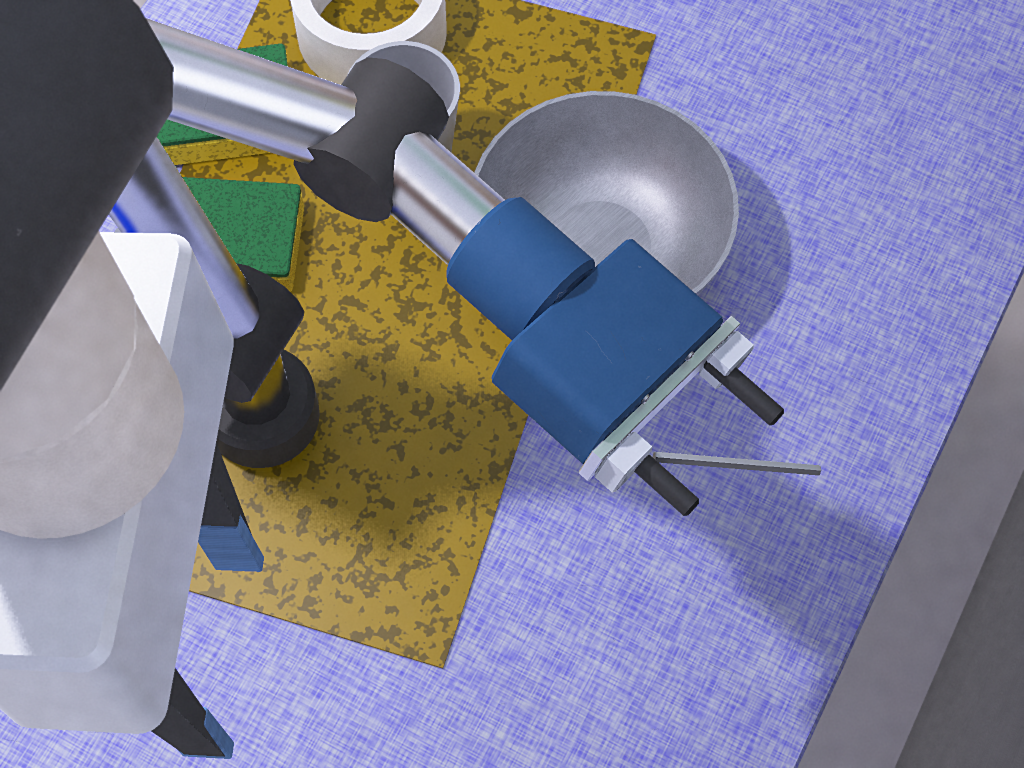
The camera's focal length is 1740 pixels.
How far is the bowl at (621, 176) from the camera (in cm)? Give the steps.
Actual span ≈ 15.5 cm
Edges: (529, 109), (727, 255)
Apparent span = √((727 - 529)² + (255 - 109)²) = 246 px
Depth = focal length · actual span / apparent span = 1740 · 15.5 / 246 = 109.6 cm
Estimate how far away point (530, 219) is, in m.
0.782
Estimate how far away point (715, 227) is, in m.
1.069
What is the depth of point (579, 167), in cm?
110.8
